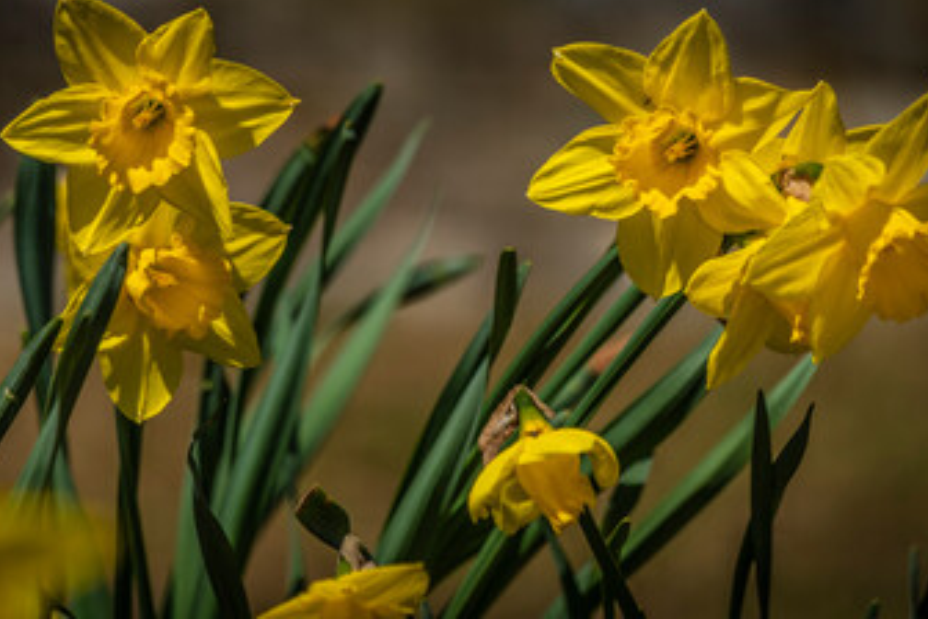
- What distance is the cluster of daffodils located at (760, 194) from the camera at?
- 59.2 cm
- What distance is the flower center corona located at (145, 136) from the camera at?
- 61.9 cm
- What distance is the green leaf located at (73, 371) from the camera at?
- 60.2 cm
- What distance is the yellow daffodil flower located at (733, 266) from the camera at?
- 59.0 cm
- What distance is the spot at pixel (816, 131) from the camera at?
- 60.8 cm
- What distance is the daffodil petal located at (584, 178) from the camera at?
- 62.5 cm
